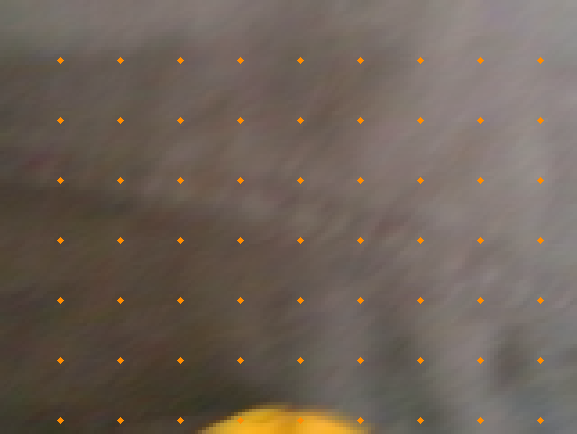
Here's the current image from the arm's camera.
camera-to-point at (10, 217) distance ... 3.7 inches
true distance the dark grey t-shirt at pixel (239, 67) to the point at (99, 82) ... 0.7 inches
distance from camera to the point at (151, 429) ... 3.9 inches
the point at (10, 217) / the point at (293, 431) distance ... 1.8 inches
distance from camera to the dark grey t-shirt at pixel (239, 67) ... 3.9 inches
